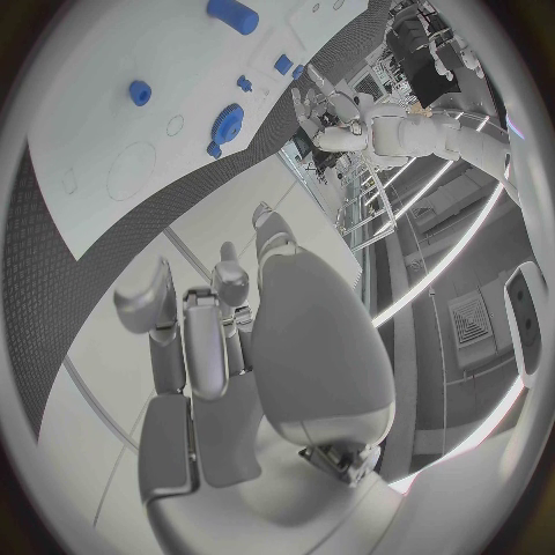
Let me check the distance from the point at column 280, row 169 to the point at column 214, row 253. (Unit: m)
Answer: 0.82 meters
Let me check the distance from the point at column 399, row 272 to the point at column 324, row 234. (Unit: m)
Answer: 2.20 meters
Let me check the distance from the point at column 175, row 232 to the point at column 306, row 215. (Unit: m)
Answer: 1.03 meters
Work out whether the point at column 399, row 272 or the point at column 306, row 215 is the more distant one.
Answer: The point at column 399, row 272
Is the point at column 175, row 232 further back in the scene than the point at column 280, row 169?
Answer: No
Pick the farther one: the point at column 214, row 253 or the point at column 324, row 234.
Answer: The point at column 324, row 234
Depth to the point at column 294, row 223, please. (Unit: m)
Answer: 1.28 meters
